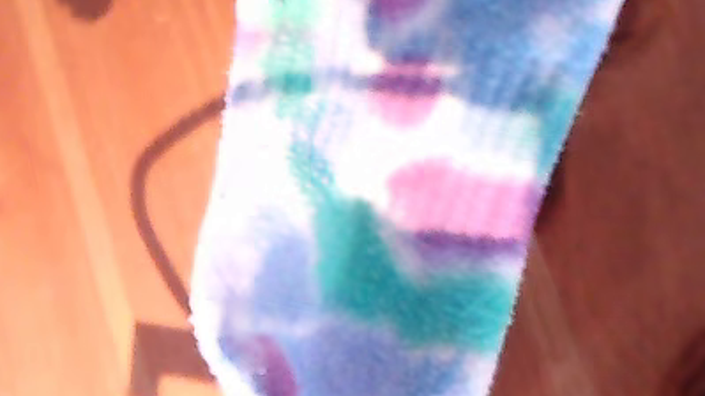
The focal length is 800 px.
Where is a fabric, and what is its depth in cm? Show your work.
Location: (409, 78)
Opposite edges: (230, 78), (542, 186)
Span in the image = sqrt((542 - 230)^2 + (186 - 78)^2) = 330 px
True span ≈ 6.6 cm
Distance = focal length * true span / span in the image = 800 * 6.6 / 330 = 16.0 cm
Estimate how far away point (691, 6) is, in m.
0.147
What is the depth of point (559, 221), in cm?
15.5
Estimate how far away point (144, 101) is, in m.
0.193
